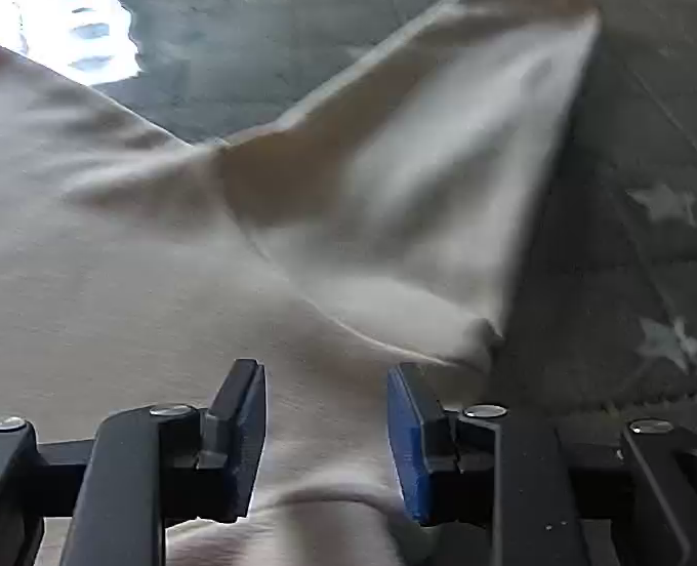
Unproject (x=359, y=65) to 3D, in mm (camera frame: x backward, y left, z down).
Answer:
(-311, -5, -91)

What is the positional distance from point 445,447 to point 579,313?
12.1 centimetres

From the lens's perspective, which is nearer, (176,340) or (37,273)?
(176,340)

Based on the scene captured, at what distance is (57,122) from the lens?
0.289 m

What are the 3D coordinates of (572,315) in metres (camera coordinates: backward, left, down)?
(-0.213, -0.064, 0.010)

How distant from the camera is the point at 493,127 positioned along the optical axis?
27.6 cm

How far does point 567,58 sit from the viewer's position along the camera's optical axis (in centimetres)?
32.3

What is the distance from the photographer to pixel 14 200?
9.90 inches

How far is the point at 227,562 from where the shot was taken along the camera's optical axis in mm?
139

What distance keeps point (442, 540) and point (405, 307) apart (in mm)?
70

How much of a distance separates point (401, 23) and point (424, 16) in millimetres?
17

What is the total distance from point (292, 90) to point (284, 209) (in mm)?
98

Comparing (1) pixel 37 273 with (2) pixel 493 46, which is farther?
(2) pixel 493 46

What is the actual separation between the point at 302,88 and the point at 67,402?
184 millimetres

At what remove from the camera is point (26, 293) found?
0.216 meters

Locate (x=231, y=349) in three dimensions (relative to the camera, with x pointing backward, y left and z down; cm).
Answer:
(-19.7, 3.0, 1.7)

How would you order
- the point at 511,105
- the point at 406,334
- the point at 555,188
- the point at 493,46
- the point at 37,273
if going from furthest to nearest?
the point at 493,46, the point at 511,105, the point at 555,188, the point at 37,273, the point at 406,334

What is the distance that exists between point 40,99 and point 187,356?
16.8 centimetres

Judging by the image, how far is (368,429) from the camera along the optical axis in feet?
0.568

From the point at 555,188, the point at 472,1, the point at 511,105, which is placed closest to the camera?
the point at 555,188

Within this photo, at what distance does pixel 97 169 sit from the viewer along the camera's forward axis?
261 mm

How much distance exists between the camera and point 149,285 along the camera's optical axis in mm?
217

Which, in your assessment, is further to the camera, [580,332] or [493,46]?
[493,46]
